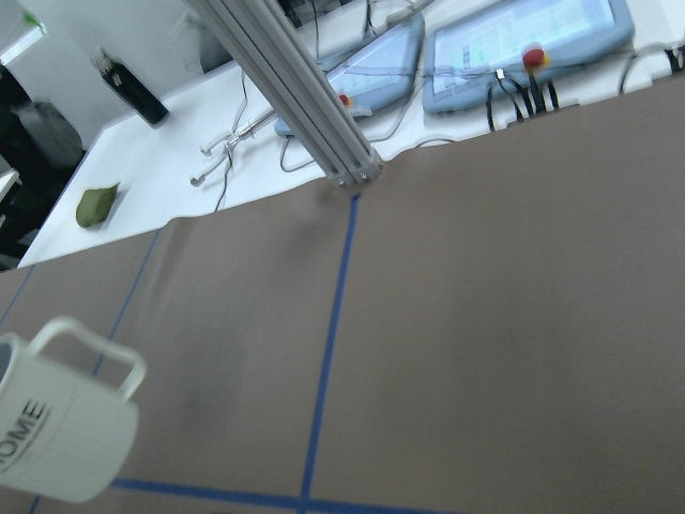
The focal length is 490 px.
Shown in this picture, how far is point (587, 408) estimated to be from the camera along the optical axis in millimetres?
356

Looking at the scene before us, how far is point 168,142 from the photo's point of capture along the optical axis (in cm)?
130.7

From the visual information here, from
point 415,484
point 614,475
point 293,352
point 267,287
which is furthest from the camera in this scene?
point 267,287

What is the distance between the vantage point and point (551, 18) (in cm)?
74.0

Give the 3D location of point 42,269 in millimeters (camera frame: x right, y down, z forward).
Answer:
(-614, 28, 1006)

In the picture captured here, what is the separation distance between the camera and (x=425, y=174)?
0.579m

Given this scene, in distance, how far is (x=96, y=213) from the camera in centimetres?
122.8

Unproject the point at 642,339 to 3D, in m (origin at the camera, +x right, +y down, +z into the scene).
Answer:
(0.219, 0.062, 0.362)

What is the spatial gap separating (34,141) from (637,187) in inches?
101.49

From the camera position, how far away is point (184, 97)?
1433 mm

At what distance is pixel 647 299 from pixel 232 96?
1.110 meters

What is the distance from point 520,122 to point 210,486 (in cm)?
50.1

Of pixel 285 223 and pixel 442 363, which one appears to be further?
pixel 285 223

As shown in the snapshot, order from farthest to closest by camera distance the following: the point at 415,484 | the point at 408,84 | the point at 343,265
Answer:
the point at 408,84
the point at 343,265
the point at 415,484

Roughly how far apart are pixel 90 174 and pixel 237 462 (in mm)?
1281

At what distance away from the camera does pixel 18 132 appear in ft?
7.359

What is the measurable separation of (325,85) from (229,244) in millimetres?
280

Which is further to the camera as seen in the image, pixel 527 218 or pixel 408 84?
pixel 408 84

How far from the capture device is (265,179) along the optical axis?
95.5 cm

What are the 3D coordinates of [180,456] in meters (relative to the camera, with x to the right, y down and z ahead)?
(-0.175, 0.216, 0.530)

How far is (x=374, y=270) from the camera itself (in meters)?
0.537

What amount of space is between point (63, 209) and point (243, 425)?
3.961ft

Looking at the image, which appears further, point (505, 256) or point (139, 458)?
point (139, 458)
